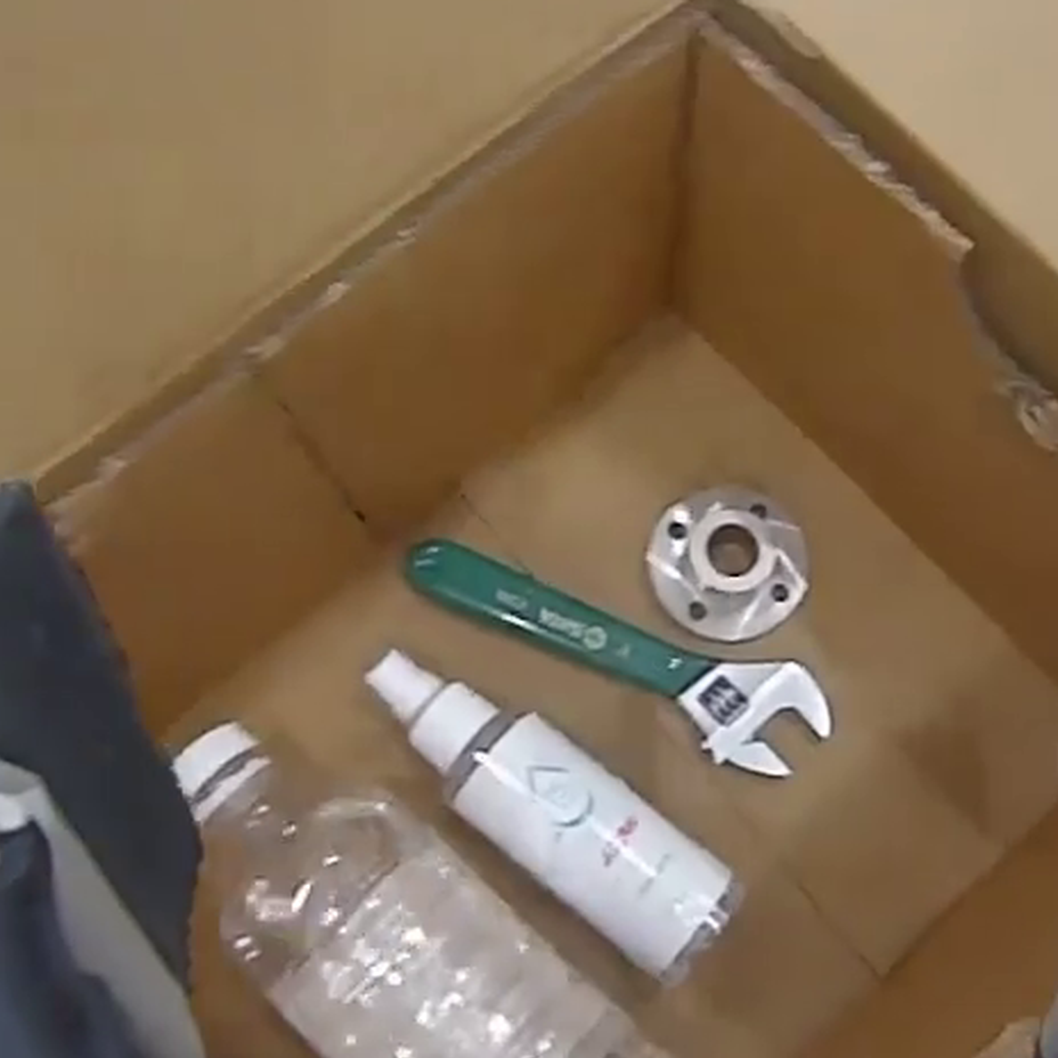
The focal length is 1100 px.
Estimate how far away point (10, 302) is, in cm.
22.6
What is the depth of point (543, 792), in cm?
33.6
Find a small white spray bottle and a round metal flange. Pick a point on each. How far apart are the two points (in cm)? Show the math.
Small white spray bottle: at (571, 824), depth ≈ 33.4 cm
Round metal flange: at (721, 557), depth ≈ 39.5 cm
Offset across the image ≈ 9.5 cm
Depth offset = 39.5 − 33.4 = 6.1 cm
Total distance = √(offset across the image² + depth offset²) = √(9.5² + 6.1²) = 11.3 cm
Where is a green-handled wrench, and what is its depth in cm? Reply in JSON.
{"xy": [733, 698], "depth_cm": 37.2}
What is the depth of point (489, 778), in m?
0.339
